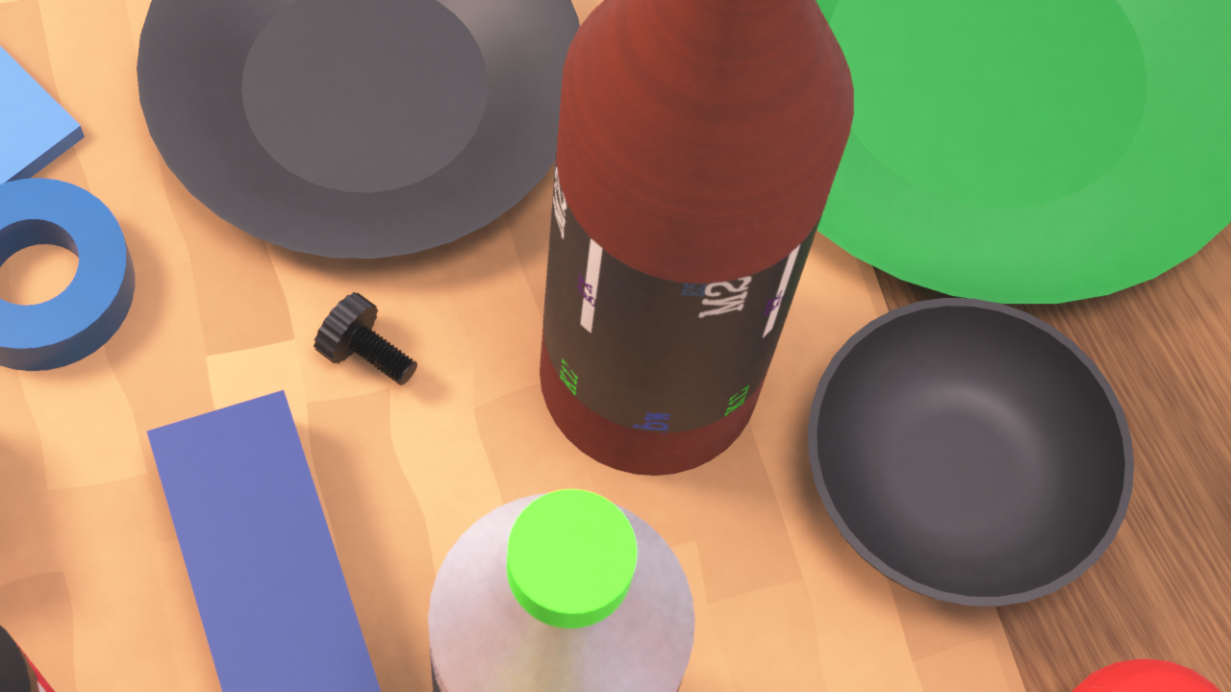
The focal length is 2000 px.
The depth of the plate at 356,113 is 713 mm.
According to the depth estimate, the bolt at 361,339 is 666 mm from the camera.
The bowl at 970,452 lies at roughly 676 mm from the camera.
